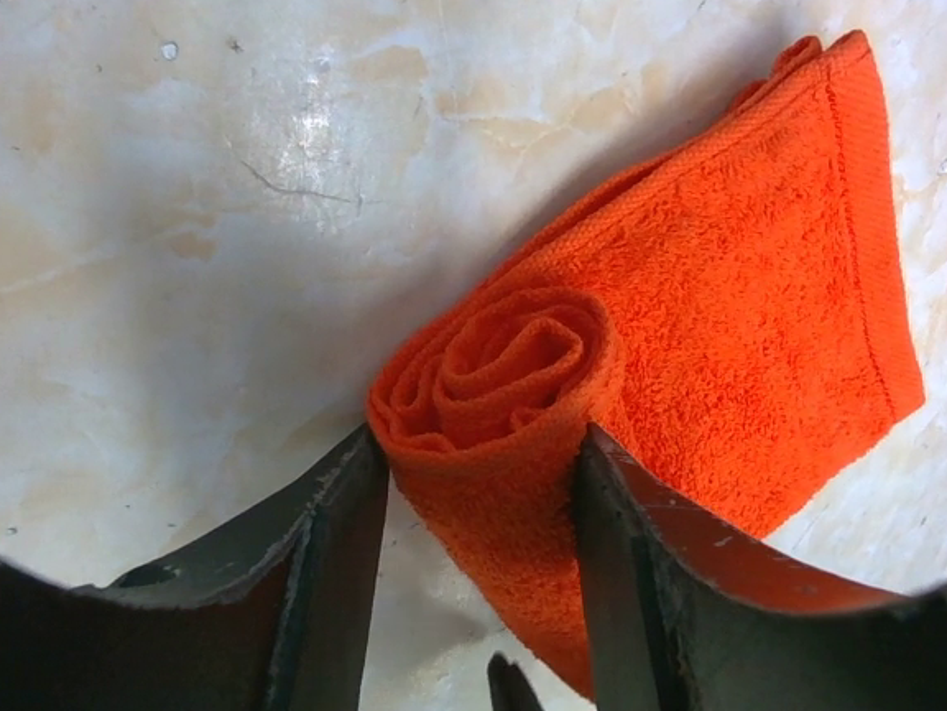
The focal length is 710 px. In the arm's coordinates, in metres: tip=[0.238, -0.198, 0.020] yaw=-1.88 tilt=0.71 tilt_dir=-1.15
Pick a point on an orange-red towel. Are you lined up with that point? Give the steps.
Orange-red towel: at (686, 321)
Where the gripper would land if lowered vertically: (473, 439)
Error right in the image ≈ 0.059 m
Error up in the image ≈ 0.015 m
Image right, in the arm's axes = (cos(yaw), sin(yaw)) = (cos(-1.88), sin(-1.88)) = (-0.304, -0.953)
Image up, in the arm's axes = (-sin(yaw), cos(yaw)) = (0.953, -0.304)
Move = error right · image right + error up · image up = 0.059 · (-0.304, -0.953) + 0.015 · (0.953, -0.304) = (-0.004, -0.061) m
Target = tip + move = (0.238, -0.198) + (-0.004, -0.061) = (0.234, -0.259) m
Length of the move = √((-0.004)² + (-0.061)²) = 0.061 m
Lined up (within 0.02 m)? 0.061 ≥ 0.02, so no
